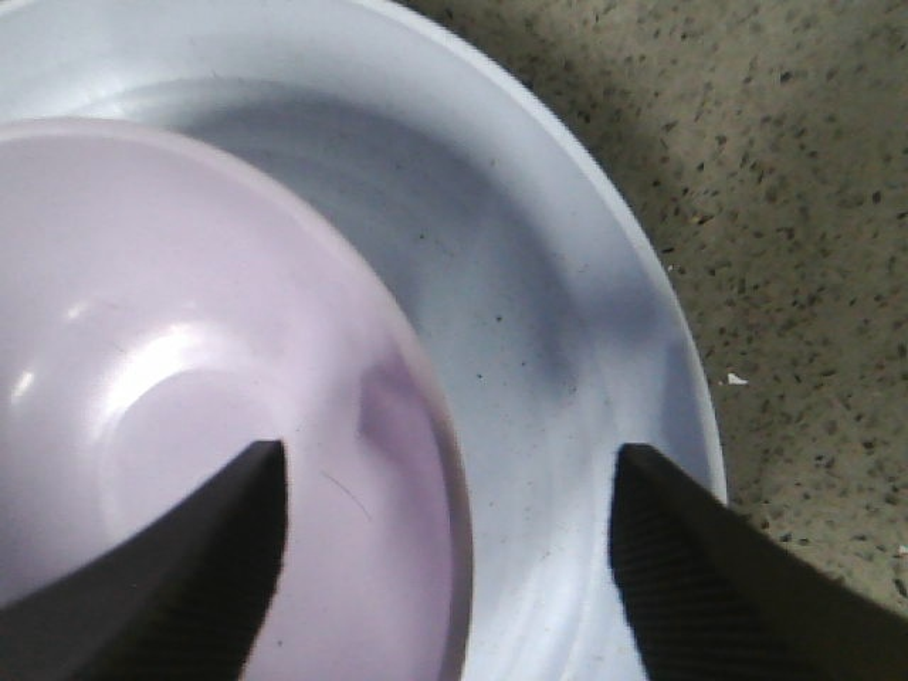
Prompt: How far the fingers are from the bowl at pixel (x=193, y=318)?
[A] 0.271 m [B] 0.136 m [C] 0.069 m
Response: [C]

